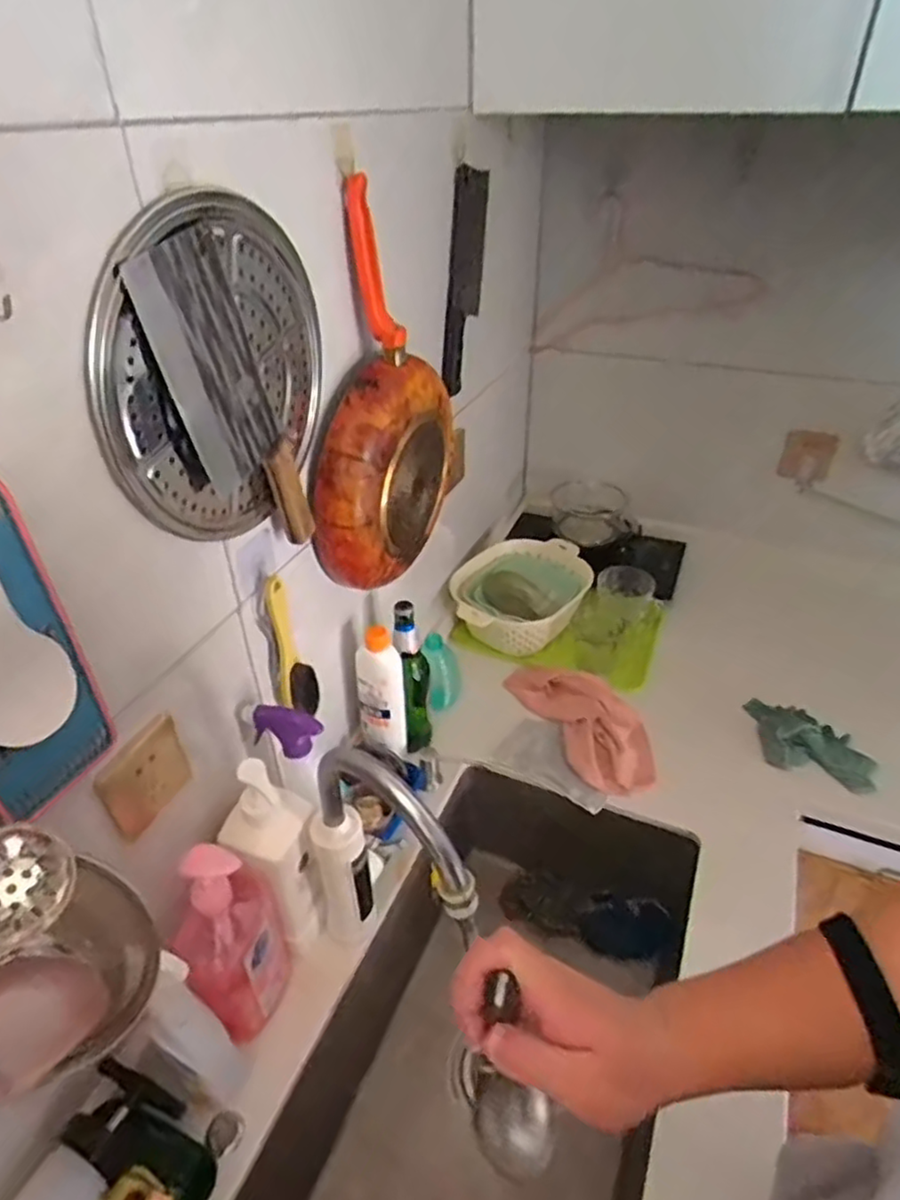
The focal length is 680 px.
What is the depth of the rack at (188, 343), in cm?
58.7
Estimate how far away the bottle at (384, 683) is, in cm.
94.1
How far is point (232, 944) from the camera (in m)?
0.653
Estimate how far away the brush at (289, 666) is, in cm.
75.2
